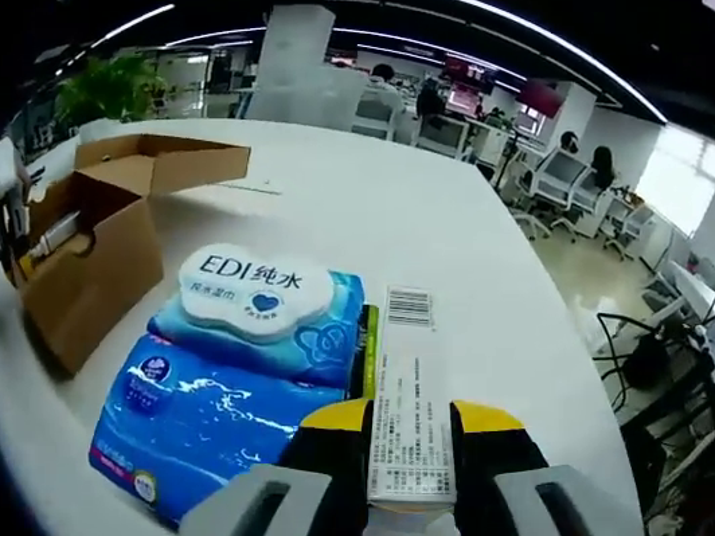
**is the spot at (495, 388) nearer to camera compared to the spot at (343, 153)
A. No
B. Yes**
B

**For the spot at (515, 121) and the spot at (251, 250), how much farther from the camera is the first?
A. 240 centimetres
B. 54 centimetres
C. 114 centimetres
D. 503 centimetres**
A

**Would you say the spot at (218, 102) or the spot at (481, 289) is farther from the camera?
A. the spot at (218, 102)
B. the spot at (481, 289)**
A

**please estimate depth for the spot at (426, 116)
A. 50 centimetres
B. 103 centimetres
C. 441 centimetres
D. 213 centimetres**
D

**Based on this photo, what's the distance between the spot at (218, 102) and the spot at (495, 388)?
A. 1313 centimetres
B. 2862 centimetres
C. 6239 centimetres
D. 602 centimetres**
D

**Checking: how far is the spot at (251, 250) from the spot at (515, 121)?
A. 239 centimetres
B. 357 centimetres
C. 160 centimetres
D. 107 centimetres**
B

